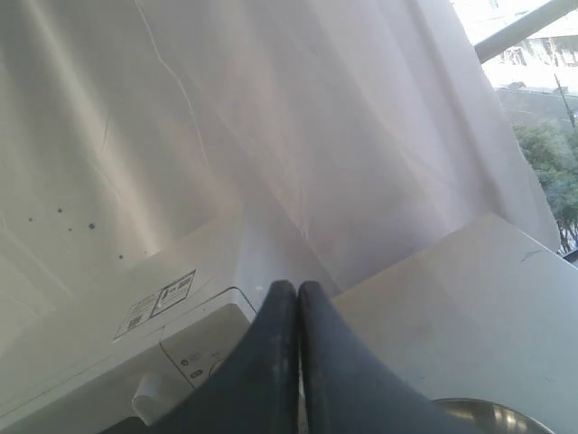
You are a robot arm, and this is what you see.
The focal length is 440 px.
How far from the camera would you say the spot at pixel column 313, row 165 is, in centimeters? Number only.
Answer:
82.7
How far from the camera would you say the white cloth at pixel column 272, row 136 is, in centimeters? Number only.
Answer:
80.6
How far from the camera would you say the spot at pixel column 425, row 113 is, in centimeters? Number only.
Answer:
83.6
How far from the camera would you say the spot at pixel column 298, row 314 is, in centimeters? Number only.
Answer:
10.1
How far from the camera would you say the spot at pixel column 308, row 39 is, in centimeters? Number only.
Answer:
76.5
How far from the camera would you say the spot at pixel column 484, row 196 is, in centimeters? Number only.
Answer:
86.6
